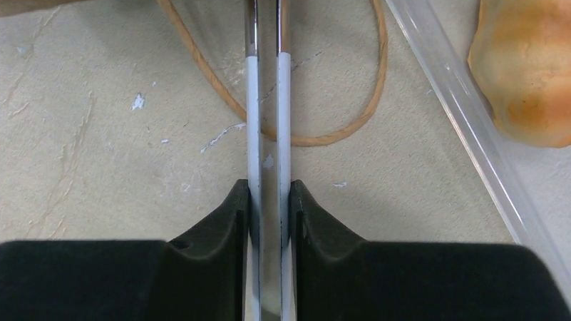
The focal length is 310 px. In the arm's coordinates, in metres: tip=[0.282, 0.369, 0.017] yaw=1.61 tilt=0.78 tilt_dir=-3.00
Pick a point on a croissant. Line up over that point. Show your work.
Croissant: at (519, 56)
Where the gripper would land: (272, 185)
Gap right in the picture ≈ 0.092 m
Gap up in the picture ≈ 0.054 m
Picture right, in the arm's axes = (cos(yaw), sin(yaw)) = (cos(1.61), sin(1.61)) = (-0.039, 0.999)
Picture up, in the arm's axes = (-sin(yaw), cos(yaw)) = (-0.999, -0.039)
Move = gap right · picture right + gap up · picture up = 0.092 · (-0.039, 0.999) + 0.054 · (-0.999, -0.039) = (-0.058, 0.090) m
Target = tip + move = (0.282, 0.369) + (-0.058, 0.090) = (0.224, 0.459) m
Distance to move = √((-0.058)² + 0.090²) = 0.107 m
Lined up before the move (within 0.02 m)? 0.107 ≥ 0.02, so no
